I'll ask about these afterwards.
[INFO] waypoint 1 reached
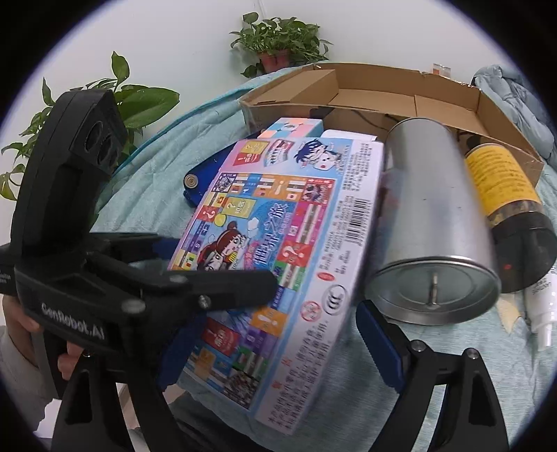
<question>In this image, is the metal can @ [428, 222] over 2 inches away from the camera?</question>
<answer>Yes</answer>
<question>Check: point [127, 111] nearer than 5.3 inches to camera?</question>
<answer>No</answer>
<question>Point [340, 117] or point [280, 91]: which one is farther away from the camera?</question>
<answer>Point [280, 91]</answer>
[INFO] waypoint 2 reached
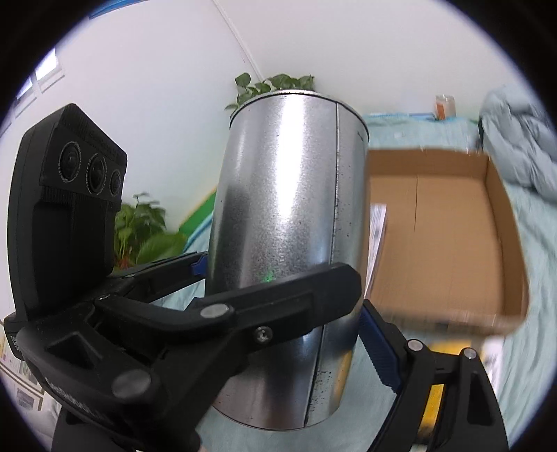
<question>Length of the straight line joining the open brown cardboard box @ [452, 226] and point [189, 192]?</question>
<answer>34.8 inches</answer>
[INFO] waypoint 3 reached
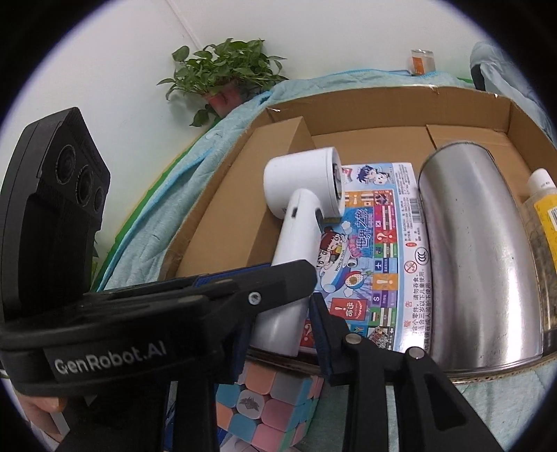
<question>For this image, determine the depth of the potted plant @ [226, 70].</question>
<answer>21.1 inches</answer>
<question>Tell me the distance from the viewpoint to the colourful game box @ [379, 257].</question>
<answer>5.9 inches</answer>
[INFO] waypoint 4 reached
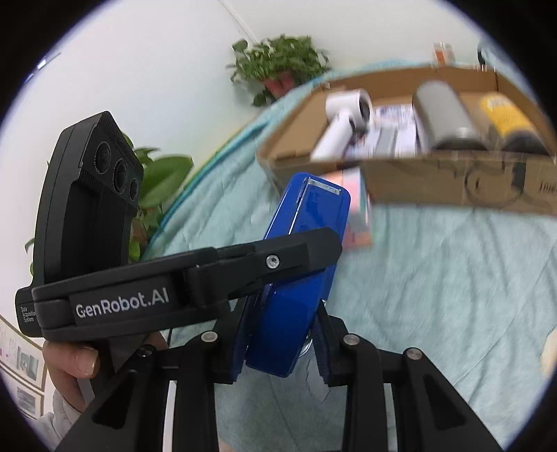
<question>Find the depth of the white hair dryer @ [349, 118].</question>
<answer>9.4 inches</answer>
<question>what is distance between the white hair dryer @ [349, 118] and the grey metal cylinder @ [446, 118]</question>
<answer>5.3 inches</answer>
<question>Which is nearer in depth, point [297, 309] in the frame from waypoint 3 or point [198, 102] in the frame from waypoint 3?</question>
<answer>Point [297, 309] in the frame from waypoint 3</answer>
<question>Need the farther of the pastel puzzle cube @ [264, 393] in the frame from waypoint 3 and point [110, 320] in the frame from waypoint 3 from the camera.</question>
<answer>The pastel puzzle cube @ [264, 393] in the frame from waypoint 3</answer>
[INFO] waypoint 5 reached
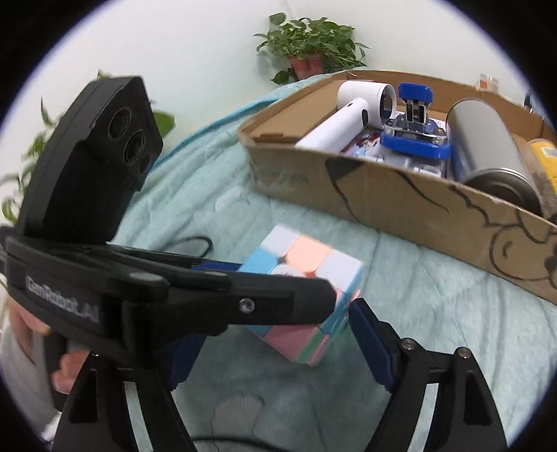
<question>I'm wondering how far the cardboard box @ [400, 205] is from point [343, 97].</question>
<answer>6.0 inches</answer>
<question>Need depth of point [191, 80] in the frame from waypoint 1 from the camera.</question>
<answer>25.1 inches</answer>
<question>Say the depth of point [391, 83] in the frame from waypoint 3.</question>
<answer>17.4 inches</answer>
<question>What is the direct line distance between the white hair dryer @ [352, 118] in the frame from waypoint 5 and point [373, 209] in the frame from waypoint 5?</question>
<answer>4.0 inches</answer>
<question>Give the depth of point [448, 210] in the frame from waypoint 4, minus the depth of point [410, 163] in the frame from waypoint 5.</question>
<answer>1.4 inches</answer>
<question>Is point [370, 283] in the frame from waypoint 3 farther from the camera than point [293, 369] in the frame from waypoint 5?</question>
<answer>Yes</answer>
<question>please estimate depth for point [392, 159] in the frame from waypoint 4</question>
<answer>6.3 inches</answer>
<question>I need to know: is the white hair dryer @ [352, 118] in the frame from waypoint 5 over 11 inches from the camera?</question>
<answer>No</answer>
